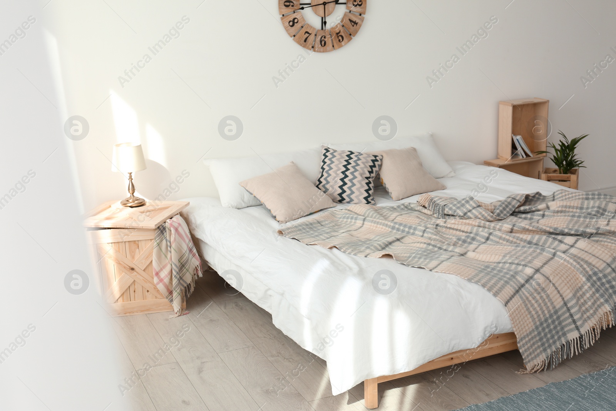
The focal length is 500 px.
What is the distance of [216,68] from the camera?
3.26 meters

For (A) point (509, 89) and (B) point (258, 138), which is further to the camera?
(A) point (509, 89)

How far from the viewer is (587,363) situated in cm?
214

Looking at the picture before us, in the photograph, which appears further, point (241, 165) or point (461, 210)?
point (241, 165)

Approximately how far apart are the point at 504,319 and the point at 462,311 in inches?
7.5

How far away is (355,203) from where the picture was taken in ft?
10.5

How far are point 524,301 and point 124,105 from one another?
2468 mm

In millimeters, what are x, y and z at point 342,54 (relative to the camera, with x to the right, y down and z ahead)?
(248, -1082, 3598)

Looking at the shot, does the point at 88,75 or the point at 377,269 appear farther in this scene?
the point at 88,75

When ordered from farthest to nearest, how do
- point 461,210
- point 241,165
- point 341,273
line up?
point 241,165 → point 461,210 → point 341,273

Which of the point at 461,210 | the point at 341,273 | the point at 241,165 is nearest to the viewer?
the point at 341,273

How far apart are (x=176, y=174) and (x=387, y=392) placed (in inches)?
78.3

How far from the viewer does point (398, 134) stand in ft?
12.8

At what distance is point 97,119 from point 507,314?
8.17 feet

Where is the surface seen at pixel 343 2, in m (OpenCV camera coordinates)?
(0.25, -1.41, 3.48)

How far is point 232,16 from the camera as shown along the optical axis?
3236 millimetres

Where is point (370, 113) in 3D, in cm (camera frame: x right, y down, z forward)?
(48, -69, 378)

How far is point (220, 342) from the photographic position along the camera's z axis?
2.47 metres

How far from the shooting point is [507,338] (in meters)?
2.07

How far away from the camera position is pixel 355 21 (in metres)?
3.55

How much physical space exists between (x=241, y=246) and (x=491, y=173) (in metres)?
2.07

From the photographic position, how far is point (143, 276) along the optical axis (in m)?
2.77

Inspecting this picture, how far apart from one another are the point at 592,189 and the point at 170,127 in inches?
156
